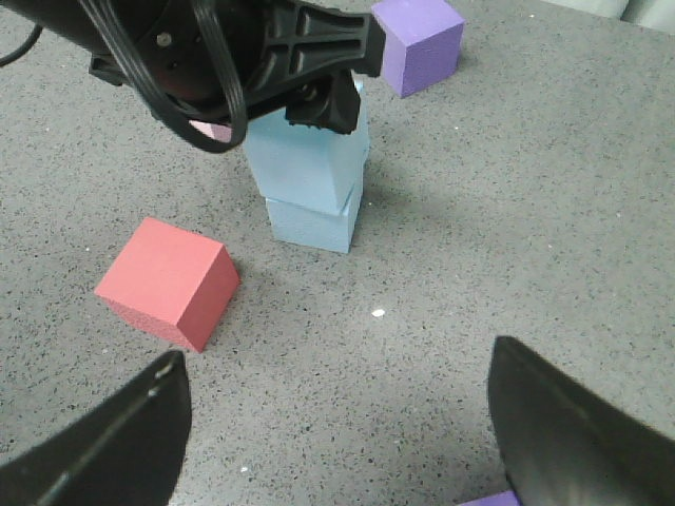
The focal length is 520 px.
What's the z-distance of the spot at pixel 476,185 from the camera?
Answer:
I'd estimate 0.435 meters.
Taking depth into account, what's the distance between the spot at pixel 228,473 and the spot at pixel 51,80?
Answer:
Best guess: 0.403 meters.
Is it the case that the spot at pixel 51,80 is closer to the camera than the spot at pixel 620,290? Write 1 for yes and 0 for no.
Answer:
0
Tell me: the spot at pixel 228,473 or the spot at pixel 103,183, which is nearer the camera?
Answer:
The spot at pixel 228,473, it seems.
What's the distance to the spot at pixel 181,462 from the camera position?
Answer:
Depth: 0.104 meters.
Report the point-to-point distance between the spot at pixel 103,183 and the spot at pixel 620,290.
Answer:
~0.419 meters
